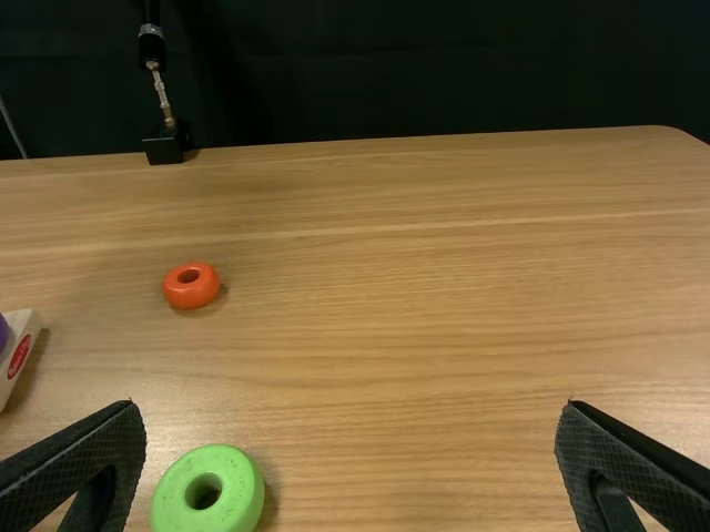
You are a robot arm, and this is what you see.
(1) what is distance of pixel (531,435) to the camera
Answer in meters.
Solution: 0.241m.
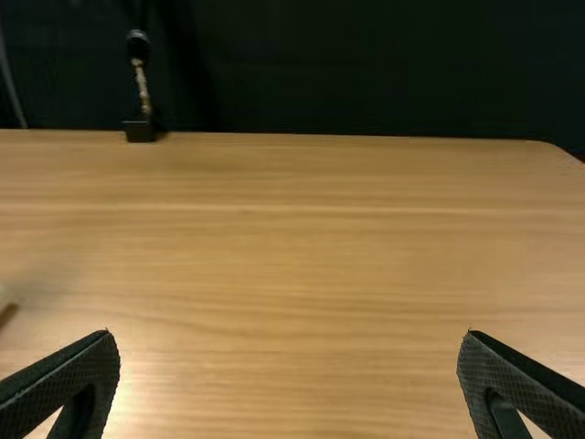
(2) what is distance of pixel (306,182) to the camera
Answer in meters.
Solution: 0.472m.
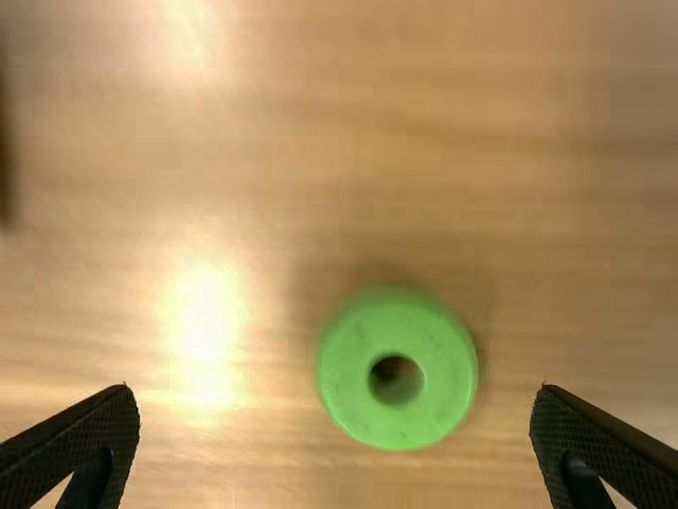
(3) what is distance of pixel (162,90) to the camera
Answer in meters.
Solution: 0.147m.
